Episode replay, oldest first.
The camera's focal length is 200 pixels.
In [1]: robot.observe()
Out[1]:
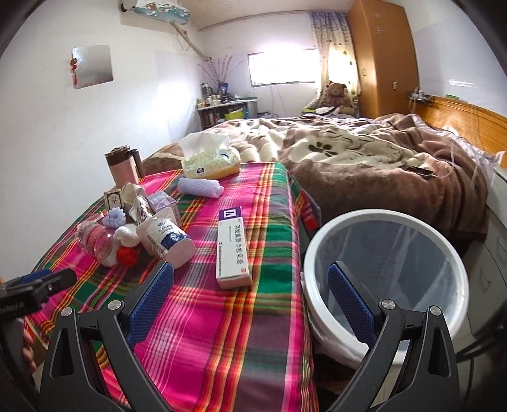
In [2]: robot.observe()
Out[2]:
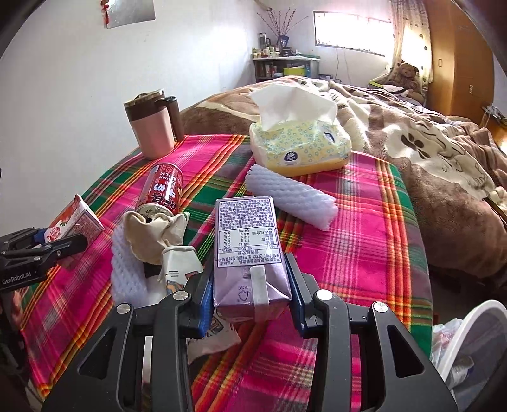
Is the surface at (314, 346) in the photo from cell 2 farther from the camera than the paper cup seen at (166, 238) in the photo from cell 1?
no
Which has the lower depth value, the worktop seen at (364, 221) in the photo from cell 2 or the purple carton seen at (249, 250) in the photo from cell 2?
the purple carton
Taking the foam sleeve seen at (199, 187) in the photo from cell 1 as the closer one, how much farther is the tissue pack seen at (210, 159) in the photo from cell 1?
about 7 centimetres
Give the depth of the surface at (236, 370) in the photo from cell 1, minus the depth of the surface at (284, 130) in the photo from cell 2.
-13 centimetres
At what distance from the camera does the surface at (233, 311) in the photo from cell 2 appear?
about 9 centimetres
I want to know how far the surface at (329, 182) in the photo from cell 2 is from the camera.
about 25 centimetres
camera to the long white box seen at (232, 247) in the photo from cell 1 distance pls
about 23 centimetres
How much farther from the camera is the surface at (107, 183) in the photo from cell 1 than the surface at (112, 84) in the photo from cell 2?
44 centimetres
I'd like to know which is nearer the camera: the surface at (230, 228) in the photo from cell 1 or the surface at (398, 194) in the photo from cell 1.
the surface at (230, 228) in the photo from cell 1
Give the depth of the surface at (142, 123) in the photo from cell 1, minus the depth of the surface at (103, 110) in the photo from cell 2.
69 centimetres
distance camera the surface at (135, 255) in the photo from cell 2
about 13 centimetres
